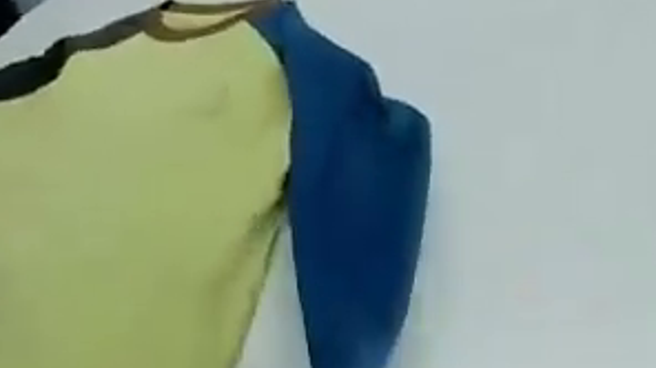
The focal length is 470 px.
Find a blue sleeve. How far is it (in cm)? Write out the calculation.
Position in the image: (360, 174)
Edge pixels: (289, 222), (427, 200)
Span in the image = sqrt((427 - 289)^2 + (222 - 200)^2) = 140 px
Physical span ≈ 6.3 cm
Distance from the camera = focal length * physical span / span in the image = 470 * 6.3 / 140 = 21.1 cm
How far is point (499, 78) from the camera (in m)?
0.280
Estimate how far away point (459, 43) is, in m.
0.311
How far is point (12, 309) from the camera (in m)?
0.226
